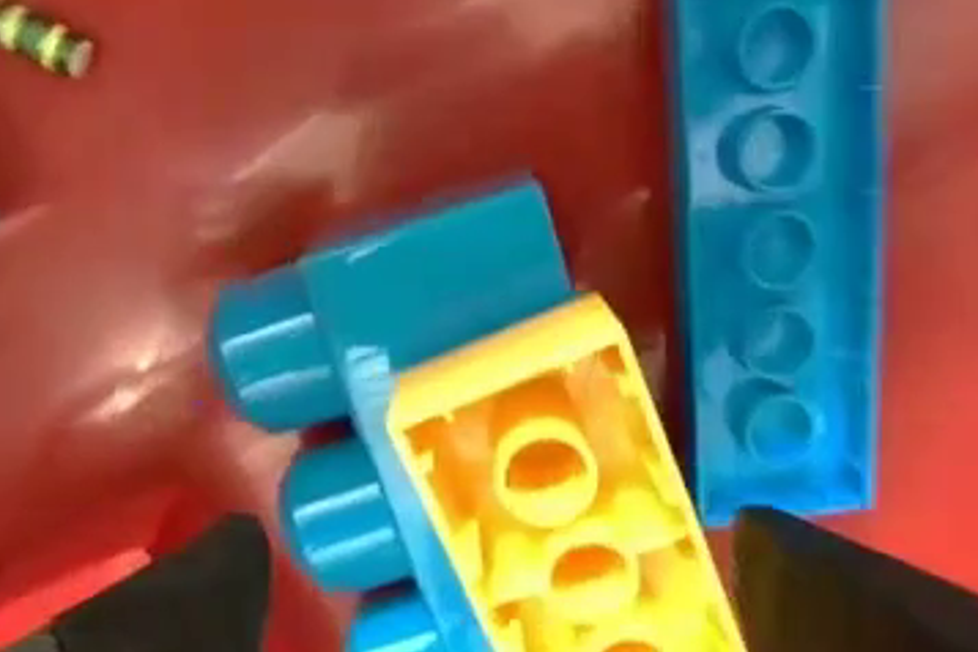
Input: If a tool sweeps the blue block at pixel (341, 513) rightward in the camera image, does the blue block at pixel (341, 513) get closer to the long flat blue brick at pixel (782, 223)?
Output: Yes.
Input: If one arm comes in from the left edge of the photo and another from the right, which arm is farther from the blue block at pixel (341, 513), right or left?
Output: Right.
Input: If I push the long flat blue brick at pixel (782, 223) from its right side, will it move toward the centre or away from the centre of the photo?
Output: Toward the centre.
